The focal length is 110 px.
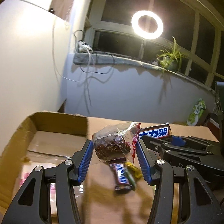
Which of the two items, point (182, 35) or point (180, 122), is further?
point (182, 35)

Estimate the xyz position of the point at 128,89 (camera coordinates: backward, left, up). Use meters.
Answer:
(-0.721, -0.116, 0.158)

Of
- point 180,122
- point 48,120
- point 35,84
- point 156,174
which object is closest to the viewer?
point 156,174

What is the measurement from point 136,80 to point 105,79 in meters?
0.211

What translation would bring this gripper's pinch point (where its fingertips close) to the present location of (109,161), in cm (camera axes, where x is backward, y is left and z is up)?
(-8.6, 0.9, -7.1)

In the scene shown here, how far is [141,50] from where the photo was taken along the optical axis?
4.033ft

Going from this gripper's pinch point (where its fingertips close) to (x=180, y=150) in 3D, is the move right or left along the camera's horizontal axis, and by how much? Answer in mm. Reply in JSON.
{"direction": "right", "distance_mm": 77}

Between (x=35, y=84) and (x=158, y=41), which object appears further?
(x=158, y=41)

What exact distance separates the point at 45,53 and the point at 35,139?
12.76 inches

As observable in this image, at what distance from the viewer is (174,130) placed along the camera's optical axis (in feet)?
1.207

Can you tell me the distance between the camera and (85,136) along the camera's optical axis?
0.274m

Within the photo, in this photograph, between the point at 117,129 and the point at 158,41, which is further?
the point at 158,41

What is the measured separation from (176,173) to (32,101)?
0.428m

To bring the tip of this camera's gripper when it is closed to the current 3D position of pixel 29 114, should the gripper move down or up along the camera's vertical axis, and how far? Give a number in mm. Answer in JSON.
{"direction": "up", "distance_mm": 32}

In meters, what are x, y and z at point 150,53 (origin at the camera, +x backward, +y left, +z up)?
(-1.238, -0.534, 0.814)

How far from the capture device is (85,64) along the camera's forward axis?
0.608 meters

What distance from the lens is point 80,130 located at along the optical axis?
26.9cm

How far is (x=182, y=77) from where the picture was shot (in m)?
0.676

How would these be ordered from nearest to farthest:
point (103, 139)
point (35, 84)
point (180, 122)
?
point (103, 139)
point (35, 84)
point (180, 122)

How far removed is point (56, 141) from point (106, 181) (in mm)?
157

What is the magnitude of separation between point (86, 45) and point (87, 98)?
0.405 metres

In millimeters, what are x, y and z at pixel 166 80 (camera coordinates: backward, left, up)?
(-693, -406, 238)

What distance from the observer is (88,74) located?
2.142ft

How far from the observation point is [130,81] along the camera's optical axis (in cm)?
69.2

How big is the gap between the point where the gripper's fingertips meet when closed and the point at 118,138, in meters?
0.023

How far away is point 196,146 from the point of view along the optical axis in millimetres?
125

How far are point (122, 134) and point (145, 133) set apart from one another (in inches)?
2.82
